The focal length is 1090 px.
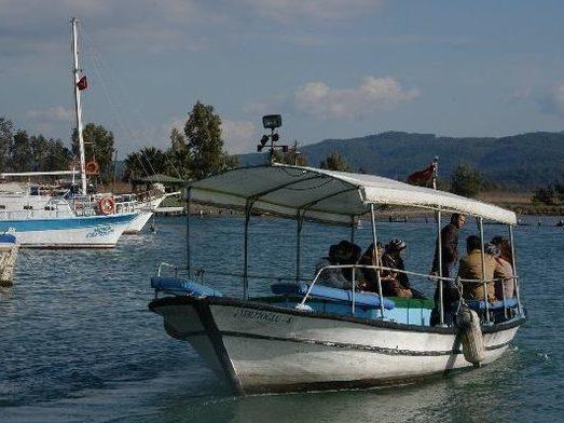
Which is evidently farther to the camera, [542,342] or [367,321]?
[542,342]

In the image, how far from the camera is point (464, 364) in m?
19.9

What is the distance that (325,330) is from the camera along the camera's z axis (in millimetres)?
16931

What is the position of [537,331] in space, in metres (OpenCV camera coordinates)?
(6.57, 3.09, 28.07)

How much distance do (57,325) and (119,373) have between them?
736 cm

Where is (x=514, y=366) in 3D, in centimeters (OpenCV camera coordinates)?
(477, 317, 2236)

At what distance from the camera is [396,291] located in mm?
19465

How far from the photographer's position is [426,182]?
69.2 feet

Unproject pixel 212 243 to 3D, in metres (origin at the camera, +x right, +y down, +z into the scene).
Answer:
(-4.39, 2.03, 69.20)

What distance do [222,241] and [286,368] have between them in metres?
54.5

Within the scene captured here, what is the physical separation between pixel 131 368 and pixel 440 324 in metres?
6.15

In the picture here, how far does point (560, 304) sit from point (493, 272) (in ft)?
47.1

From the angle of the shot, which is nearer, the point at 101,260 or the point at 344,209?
the point at 344,209

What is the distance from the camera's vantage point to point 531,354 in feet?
79.1

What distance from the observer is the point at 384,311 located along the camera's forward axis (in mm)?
18414

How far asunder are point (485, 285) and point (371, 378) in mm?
3622

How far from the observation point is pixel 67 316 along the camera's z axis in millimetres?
29360

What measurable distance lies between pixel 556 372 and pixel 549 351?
2.74 meters

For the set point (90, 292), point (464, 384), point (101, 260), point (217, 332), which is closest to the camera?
point (217, 332)

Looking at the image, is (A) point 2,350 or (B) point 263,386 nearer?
(B) point 263,386

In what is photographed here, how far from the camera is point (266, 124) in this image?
658 inches

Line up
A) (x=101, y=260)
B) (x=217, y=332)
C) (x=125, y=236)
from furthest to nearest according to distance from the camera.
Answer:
(x=125, y=236) > (x=101, y=260) > (x=217, y=332)

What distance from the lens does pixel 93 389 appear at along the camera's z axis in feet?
62.3
